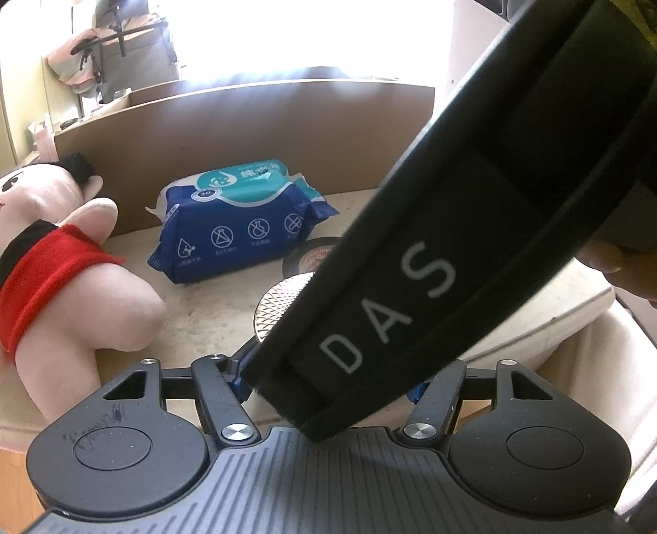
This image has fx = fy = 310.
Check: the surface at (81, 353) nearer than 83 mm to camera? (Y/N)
N
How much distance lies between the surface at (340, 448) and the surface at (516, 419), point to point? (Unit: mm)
43
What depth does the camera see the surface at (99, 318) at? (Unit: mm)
131
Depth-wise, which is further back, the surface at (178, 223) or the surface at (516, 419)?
surface at (178, 223)
